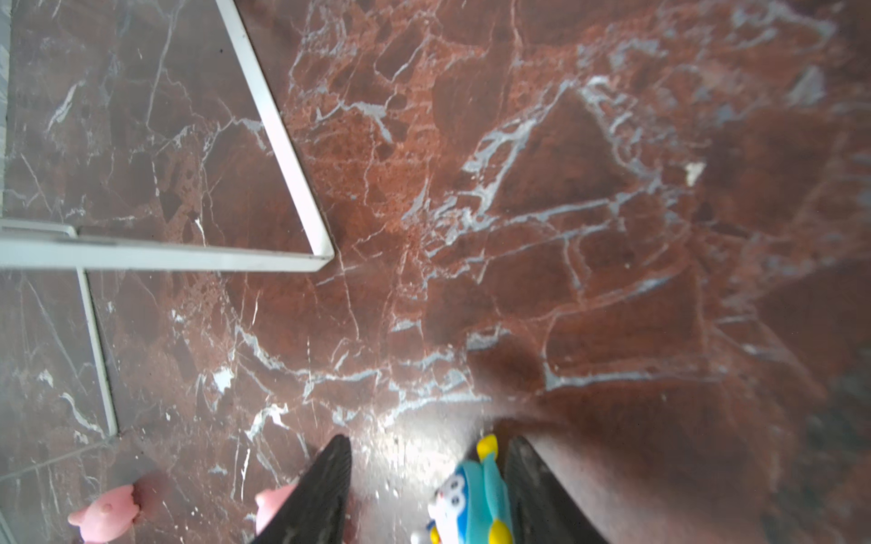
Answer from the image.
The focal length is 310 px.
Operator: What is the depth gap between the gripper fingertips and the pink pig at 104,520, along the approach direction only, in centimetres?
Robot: 7
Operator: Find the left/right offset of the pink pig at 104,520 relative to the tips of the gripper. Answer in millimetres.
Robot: 238 to the left
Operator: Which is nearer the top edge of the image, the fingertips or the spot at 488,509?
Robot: The fingertips.
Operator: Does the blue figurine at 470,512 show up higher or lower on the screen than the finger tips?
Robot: Lower.
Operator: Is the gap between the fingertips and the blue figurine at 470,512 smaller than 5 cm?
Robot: Yes.
